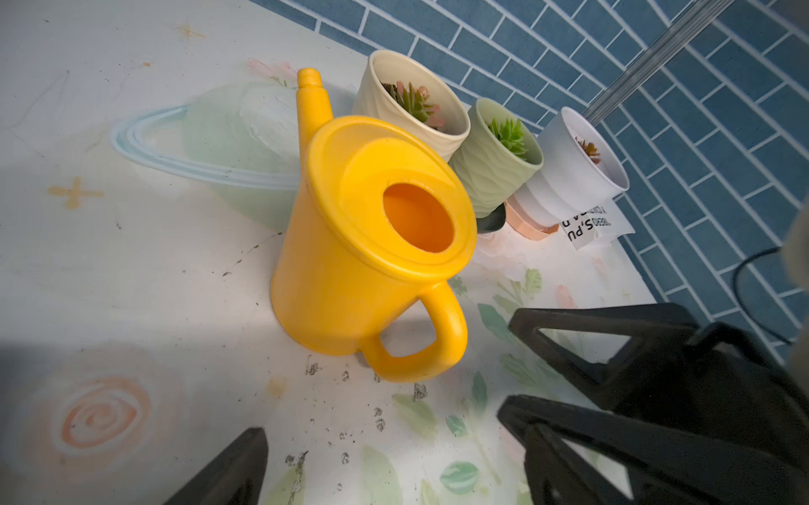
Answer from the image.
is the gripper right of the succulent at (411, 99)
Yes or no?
No.
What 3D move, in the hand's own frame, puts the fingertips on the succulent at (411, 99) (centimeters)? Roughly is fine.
Right 1 cm, up 10 cm, forward 23 cm.
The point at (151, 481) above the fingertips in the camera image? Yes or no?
No.
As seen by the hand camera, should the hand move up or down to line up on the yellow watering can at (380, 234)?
Up.
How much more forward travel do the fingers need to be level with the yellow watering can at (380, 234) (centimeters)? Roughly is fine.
About 5 cm.
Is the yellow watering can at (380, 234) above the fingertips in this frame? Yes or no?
Yes.
